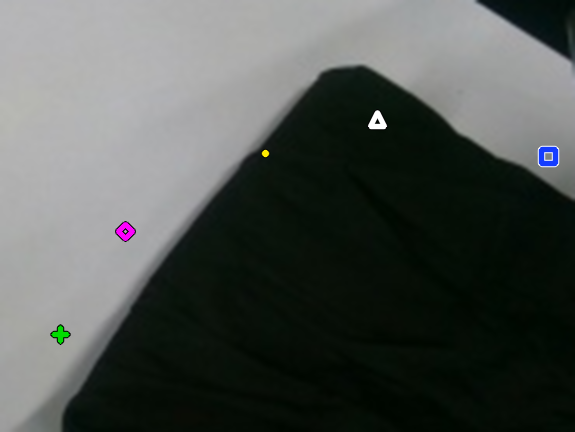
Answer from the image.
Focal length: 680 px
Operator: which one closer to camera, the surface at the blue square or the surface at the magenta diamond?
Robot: surface at the magenta diamond
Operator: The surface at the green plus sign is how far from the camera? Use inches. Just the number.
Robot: 6.5
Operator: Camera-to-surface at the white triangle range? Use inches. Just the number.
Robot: 10.7
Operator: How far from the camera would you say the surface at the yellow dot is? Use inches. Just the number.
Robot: 9.3
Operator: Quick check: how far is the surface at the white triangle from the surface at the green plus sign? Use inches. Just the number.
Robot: 6.1
